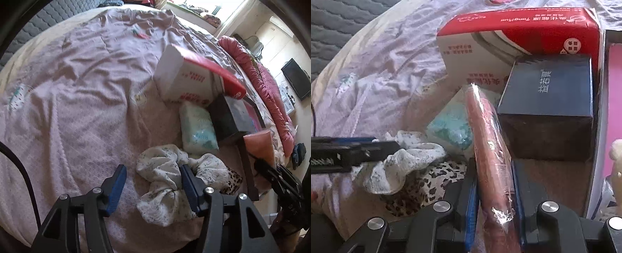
the point at (x=566, y=46) depth (from camera) = 6.9 inches
farthest of the flat pink packet at (x=489, y=149) and the dark box at (x=549, y=97) = The dark box
the point at (x=332, y=35) depth from viewpoint = 20.1 inches
the point at (x=563, y=63) vs the point at (x=482, y=18) farther = The point at (x=482, y=18)
depth to the point at (x=582, y=208) = 5.7 inches
